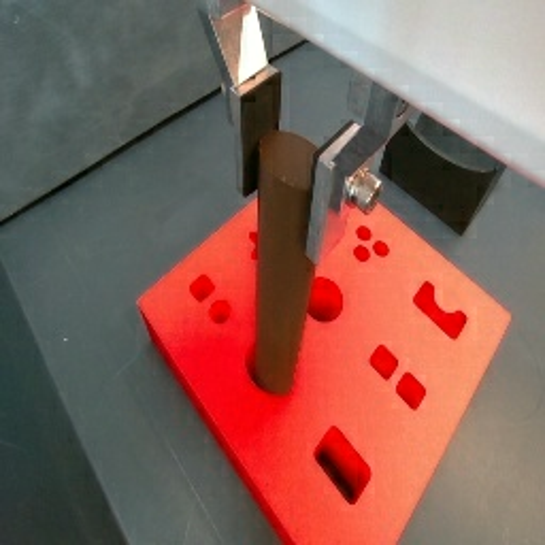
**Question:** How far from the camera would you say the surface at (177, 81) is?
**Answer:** Approx. 19in

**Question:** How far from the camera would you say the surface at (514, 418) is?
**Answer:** Approx. 11in

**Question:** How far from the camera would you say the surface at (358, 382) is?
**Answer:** Approx. 10in

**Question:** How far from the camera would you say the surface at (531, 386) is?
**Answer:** Approx. 12in

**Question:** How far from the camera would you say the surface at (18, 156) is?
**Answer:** Approx. 15in

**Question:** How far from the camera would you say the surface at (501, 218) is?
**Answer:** Approx. 16in

